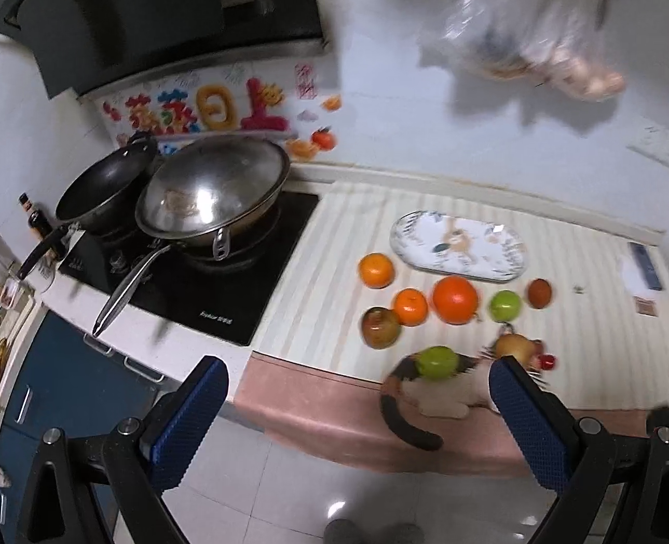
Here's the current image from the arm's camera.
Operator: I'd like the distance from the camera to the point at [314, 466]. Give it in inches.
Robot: 39.4 inches.
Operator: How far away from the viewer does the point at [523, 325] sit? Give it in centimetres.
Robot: 45.0 centimetres.
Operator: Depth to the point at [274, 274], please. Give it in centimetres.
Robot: 55.8 centimetres.
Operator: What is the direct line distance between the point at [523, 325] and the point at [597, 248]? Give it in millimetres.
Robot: 315 millimetres.
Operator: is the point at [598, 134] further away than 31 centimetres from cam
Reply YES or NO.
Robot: YES.
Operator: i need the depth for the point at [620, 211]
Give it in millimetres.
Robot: 546 millimetres.
